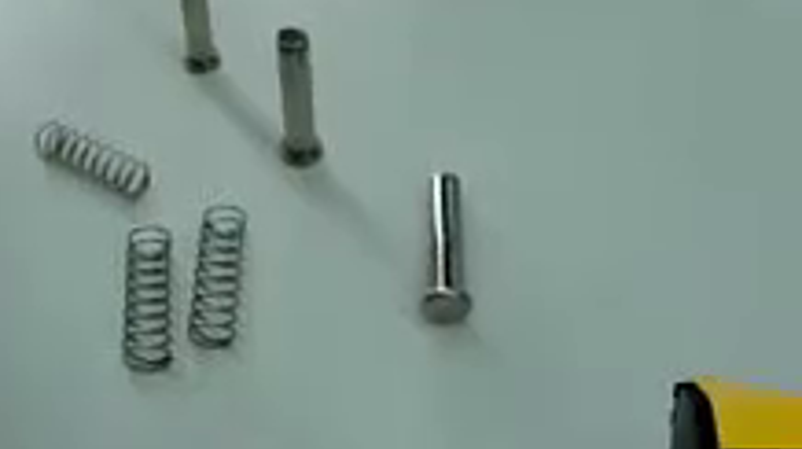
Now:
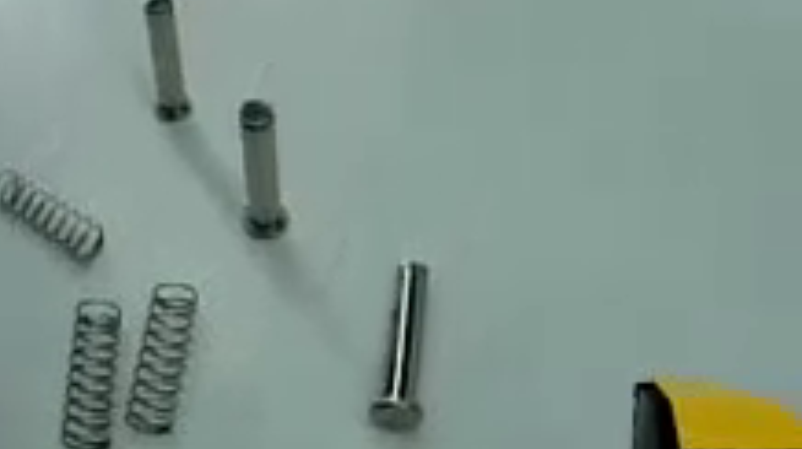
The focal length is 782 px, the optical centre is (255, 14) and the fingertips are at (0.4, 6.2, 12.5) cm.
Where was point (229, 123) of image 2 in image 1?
[265, 55]
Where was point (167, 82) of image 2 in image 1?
[196, 36]
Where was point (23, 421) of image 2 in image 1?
[82, 346]
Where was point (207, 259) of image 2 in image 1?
[249, 189]
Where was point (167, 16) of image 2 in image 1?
out of view
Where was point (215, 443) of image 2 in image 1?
[271, 352]
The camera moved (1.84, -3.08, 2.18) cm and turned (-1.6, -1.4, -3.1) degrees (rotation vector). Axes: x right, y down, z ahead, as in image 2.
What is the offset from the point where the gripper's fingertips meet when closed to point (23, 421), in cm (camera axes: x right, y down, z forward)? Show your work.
Match in image 1: (82, 346)
Lens distortion: too large to triangulate
Depth ≈ 22.1 cm
Right of the camera ≈ -7.5 cm
Down from the camera ≈ 13.2 cm
From the fingertips = (right, down, depth) - fingertips = (-7.5, 13.2, 22.1) - (0.4, 6.2, 12.5) = (-7.9, 7.0, 9.6) cm
Is that point where the fingertips would close? no
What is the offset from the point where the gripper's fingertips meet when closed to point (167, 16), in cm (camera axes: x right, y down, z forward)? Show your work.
Match in image 1: out of view, so can't triangulate
Depth ≈ 30.4 cm
Right of the camera = (x - centre x) × depth / focal length = (167 - 255) × 30.4 / 782 = -3.4 cm
Down from the camera = (y - centre y) × depth / focal length = (16 - 14) × 30.4 / 782 = 0.1 cm
From the fingertips = (right, down, depth) - fingertips = (-3.4, 0.1, 30.4) - (0.4, 6.2, 12.5) = (-3.8, -6.1, 17.9) cm
Is that point where the fingertips would close? no
